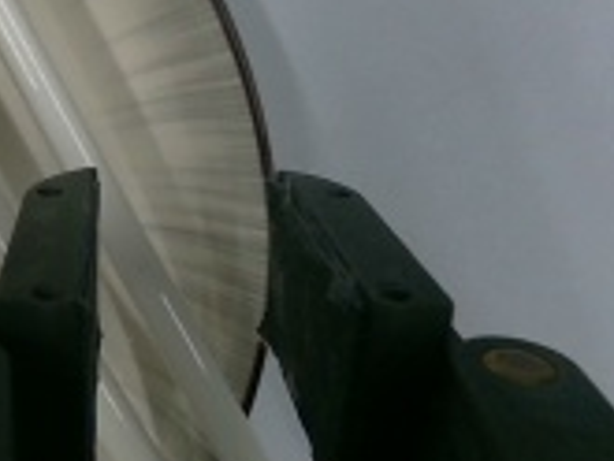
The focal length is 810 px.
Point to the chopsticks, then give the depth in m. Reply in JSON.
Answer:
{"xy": [35, 83], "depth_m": 0.099}

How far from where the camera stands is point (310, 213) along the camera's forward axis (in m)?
0.094

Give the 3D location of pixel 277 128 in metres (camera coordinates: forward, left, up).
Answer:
(0.154, 0.006, 0.019)

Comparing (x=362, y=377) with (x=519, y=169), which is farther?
(x=519, y=169)

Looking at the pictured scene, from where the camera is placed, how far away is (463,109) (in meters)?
0.166

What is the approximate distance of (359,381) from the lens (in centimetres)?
7.8

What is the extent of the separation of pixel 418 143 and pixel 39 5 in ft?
0.269

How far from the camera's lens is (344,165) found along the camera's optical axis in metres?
0.160

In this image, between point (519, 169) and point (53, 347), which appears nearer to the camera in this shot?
point (53, 347)

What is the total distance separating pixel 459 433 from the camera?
0.072 meters

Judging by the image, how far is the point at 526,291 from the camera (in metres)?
0.180

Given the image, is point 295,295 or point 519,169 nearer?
point 295,295

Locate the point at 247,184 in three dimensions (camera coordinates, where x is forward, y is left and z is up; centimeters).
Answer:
(11.9, 0.9, 0.7)

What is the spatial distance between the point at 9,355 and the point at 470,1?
120 millimetres

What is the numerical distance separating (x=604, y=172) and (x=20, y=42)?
0.126 metres

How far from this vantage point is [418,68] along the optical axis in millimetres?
161

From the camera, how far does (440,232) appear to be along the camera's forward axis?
0.171 meters

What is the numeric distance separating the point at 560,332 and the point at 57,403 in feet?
0.440
